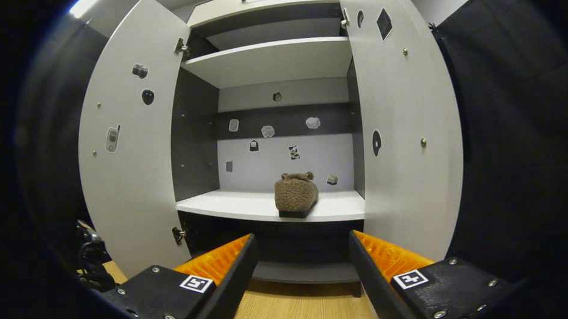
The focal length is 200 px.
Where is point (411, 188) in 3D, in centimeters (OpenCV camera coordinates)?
(12.9, 3.7, 16.5)

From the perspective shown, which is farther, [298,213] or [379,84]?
[298,213]

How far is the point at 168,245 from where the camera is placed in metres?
0.431

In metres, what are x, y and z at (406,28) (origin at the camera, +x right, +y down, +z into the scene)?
(0.116, -0.142, 0.116)

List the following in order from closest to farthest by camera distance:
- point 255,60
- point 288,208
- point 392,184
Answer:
1. point 392,184
2. point 288,208
3. point 255,60

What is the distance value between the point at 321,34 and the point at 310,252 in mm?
892

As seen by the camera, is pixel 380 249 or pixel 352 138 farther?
pixel 352 138

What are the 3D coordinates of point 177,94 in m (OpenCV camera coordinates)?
(-0.329, -0.213, 0.496)

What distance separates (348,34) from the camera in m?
0.364

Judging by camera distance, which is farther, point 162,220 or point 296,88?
point 296,88

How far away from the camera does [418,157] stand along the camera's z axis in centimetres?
15.0

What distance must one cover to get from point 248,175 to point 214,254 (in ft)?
1.974

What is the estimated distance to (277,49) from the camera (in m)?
0.451

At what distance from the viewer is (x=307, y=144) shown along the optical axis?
0.665 m

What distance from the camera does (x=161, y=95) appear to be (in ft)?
1.399

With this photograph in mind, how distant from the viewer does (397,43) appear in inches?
5.78

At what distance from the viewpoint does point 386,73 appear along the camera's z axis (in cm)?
20.1

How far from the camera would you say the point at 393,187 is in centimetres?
21.6

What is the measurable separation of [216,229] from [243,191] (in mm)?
215

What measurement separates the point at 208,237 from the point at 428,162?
28.41 inches

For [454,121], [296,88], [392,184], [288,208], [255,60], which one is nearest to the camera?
[454,121]

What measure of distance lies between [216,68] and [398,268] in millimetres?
682

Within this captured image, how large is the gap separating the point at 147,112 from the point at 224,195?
385 mm
